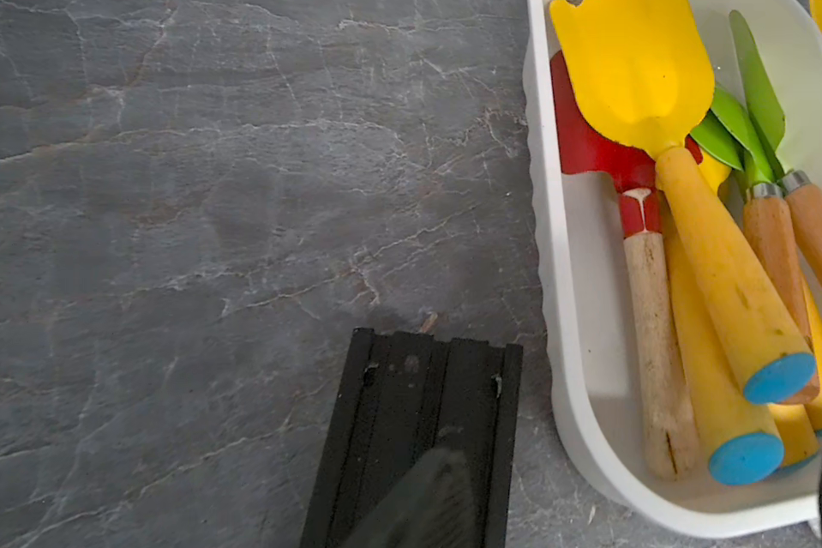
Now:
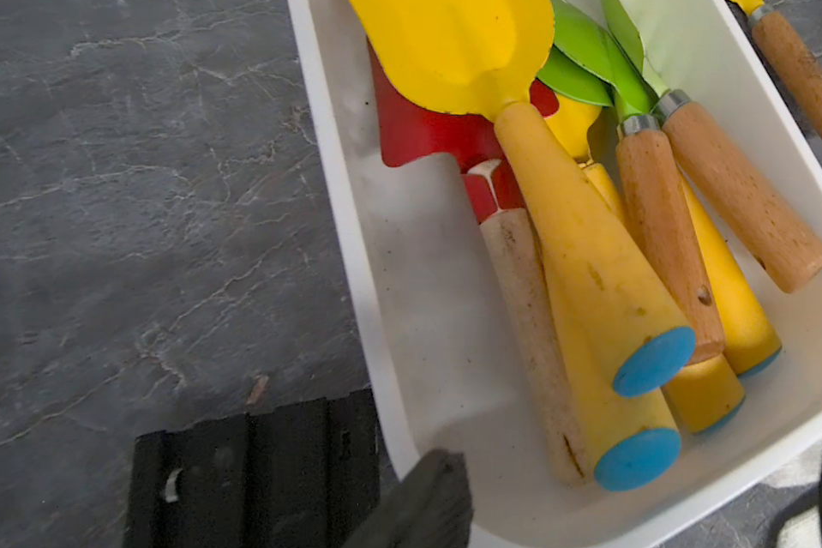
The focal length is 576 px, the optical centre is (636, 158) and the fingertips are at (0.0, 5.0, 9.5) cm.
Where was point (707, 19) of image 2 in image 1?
out of view
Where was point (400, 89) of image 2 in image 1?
[584, 114]
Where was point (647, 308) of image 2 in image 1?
[784, 331]
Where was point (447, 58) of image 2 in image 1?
[621, 99]
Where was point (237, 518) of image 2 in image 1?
[415, 416]
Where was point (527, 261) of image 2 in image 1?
[660, 279]
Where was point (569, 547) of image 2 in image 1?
[676, 503]
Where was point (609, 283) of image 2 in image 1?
[754, 304]
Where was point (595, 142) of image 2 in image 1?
[723, 198]
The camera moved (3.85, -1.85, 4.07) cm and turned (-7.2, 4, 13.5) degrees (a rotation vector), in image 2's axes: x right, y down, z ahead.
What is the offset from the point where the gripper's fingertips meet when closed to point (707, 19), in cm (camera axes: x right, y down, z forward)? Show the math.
Same point in image 1: out of view, so can't triangulate
Depth by eye: about 25.2 cm
Right of the camera: about 3.1 cm
Down from the camera: about -5.7 cm
Offset = (right, down, depth) - fingertips = (3.1, -5.7, 25.2) - (0.0, 5.0, 9.5) = (3.1, -10.7, 15.7) cm
Between the fingers? no
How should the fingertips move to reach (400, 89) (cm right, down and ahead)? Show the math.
Same point in image 1: (584, 114)
Lens distortion: small
Corrected for the turn = (584, 114) rotated by (7.2, -4, -13.5) degrees = (525, 59)
Parallax in x = 525 - 400 = 125 px
Pixels from centre = 525 - 636 = -111 px
Depth = (focal length * move right - pixels from centre * move ahead) / parallax = (576 * 3.85 - (-111) * 4.07) / 125 = (2217.6 - (-451.77)) / 125 = 2669.37 / 125 = 21.4 cm
Right of the camera: about -8.8 cm
Down from the camera: about -2.4 cm
Offset = (right, down, depth) - fingertips = (-8.8, -2.4, 21.4) - (0.0, 5.0, 9.5) = (-8.8, -7.4, 11.9) cm
Between the fingers? no
